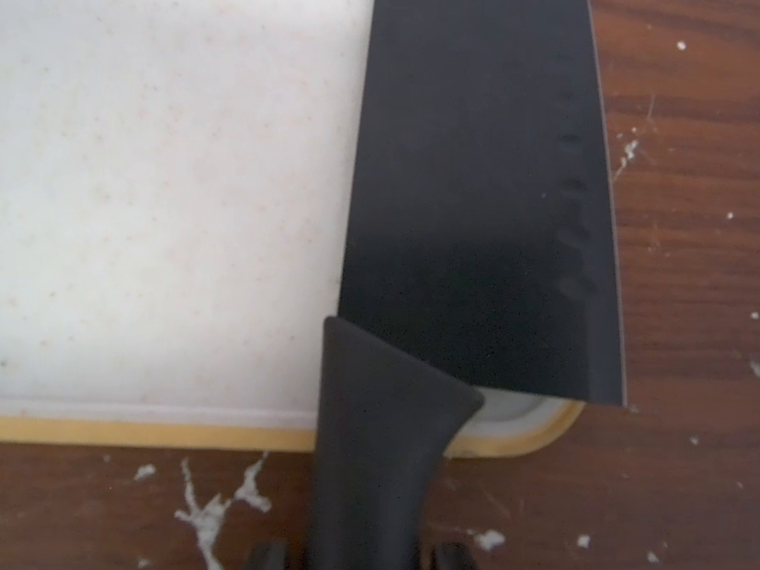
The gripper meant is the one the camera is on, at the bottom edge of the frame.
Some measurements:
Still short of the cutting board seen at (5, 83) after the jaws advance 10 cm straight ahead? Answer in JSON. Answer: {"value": false}
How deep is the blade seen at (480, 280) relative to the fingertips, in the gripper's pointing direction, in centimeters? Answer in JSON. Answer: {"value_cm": 4.1}
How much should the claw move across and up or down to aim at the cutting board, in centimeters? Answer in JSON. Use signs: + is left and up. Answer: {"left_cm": 8.7, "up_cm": 7.6}
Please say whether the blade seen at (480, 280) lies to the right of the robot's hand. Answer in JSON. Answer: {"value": true}
